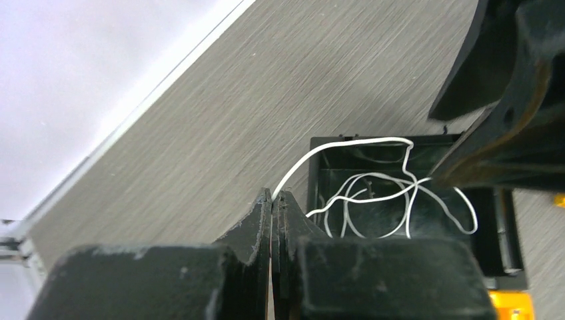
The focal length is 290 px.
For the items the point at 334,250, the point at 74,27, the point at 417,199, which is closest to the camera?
the point at 334,250

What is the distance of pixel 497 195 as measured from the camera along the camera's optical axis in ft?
0.808

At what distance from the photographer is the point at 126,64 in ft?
1.328

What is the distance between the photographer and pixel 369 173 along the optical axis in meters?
0.313

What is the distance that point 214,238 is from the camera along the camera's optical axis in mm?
349

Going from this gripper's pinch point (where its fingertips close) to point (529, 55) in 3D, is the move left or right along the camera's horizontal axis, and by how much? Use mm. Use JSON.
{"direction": "right", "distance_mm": 83}

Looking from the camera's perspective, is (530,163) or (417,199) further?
(417,199)

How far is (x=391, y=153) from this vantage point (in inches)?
10.56

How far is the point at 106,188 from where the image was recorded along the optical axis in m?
0.413

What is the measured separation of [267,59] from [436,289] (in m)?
0.406

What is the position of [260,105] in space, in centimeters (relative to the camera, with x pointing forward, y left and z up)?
(38.5, 3.0, 7.3)

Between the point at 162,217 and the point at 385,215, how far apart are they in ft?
0.903

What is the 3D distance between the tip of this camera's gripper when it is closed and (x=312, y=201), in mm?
109

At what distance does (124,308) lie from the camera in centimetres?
3.0

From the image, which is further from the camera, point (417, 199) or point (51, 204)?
point (51, 204)

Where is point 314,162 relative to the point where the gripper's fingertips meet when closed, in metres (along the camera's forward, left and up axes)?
(0.112, -0.033, 0.017)

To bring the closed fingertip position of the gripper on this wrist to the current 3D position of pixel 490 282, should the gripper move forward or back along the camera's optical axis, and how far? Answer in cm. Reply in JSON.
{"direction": "forward", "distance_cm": 5.3}

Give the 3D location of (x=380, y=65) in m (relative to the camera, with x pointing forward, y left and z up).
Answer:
(0.357, -0.122, 0.118)

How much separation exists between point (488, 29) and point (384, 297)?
17.3 centimetres

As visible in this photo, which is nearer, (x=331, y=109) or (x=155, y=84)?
(x=331, y=109)

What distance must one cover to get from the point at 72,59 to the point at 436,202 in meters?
0.458

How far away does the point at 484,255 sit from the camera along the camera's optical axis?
0.260m

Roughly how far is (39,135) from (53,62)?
11.1 centimetres

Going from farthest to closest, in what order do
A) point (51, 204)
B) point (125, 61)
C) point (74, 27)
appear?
point (51, 204), point (125, 61), point (74, 27)

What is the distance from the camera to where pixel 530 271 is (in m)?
0.262

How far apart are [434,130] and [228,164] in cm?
24.8

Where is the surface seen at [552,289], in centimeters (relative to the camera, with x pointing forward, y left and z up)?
(25.4, -24.0, -11.4)
